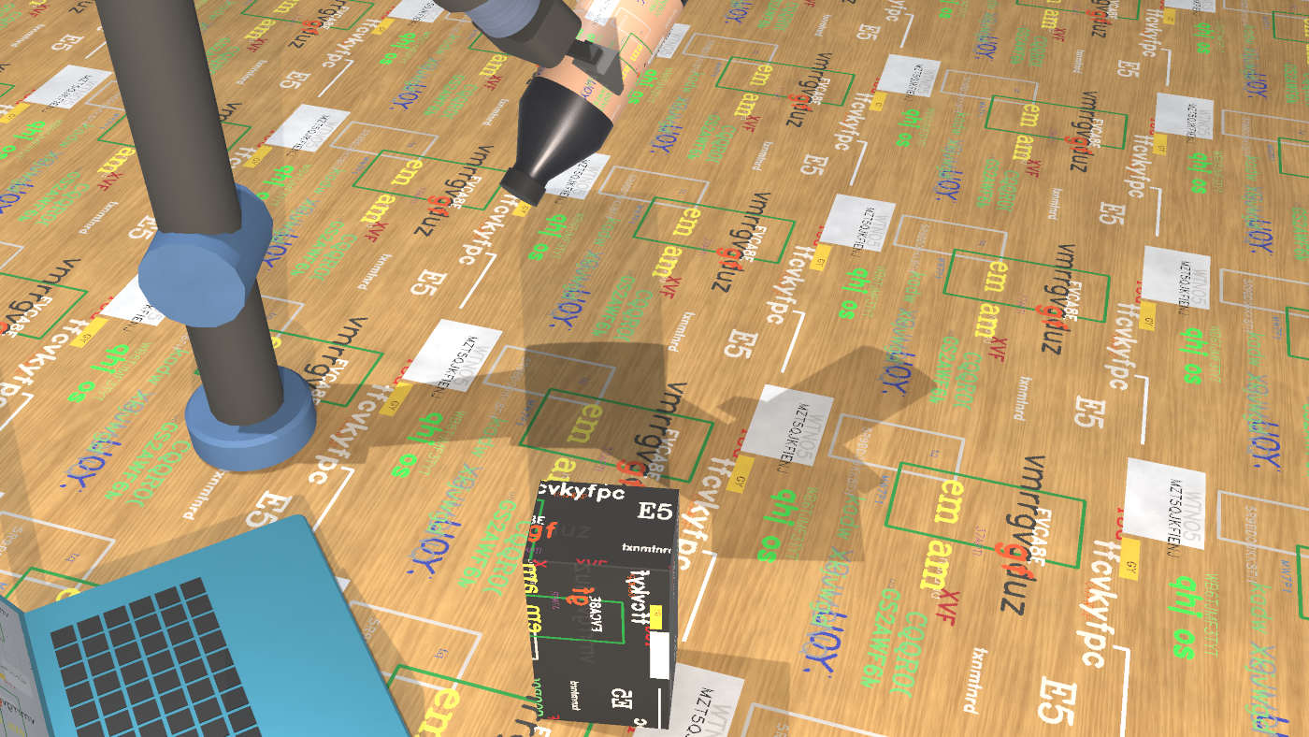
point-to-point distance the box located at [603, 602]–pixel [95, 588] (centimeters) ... 42.5
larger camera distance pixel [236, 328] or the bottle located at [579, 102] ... pixel [236, 328]
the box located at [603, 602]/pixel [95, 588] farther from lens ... pixel [95, 588]
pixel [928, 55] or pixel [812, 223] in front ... pixel [812, 223]
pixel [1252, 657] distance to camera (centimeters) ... 101.9
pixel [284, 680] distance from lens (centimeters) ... 99.2
